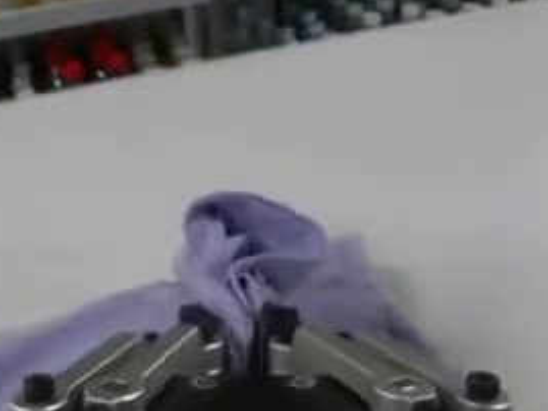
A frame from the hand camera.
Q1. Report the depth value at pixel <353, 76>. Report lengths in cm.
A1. 56.4cm

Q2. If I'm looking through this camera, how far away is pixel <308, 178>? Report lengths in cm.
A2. 44.1cm

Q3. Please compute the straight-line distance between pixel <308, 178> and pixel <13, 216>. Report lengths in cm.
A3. 19.1cm

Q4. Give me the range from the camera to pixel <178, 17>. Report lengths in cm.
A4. 131.5cm

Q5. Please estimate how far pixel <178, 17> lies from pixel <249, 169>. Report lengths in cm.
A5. 94.9cm

